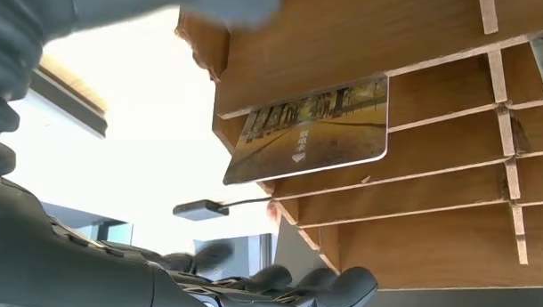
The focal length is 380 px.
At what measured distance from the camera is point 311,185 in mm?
188

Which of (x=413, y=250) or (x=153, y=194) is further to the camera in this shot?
(x=153, y=194)

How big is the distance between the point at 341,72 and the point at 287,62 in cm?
2.5

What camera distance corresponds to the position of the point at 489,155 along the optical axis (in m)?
0.15

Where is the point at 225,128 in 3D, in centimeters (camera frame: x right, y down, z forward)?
(-2.0, -1.1, 17.0)

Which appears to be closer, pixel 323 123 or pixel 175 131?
pixel 323 123

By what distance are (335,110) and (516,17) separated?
0.06 metres

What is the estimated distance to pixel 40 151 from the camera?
40.5 cm

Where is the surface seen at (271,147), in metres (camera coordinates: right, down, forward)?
(0.000, -0.002, 0.135)

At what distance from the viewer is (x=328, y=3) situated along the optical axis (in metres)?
0.16

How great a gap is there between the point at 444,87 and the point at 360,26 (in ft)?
0.13

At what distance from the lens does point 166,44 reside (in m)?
0.25

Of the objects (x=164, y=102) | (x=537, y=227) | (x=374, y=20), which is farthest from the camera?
(x=164, y=102)

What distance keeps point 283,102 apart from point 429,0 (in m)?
0.06

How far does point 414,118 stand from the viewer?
0.15 metres

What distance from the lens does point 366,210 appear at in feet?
0.64

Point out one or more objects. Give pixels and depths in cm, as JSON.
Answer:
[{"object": "picture card", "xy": [309, 128], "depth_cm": 13.2}]

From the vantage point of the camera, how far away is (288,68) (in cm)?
15.4
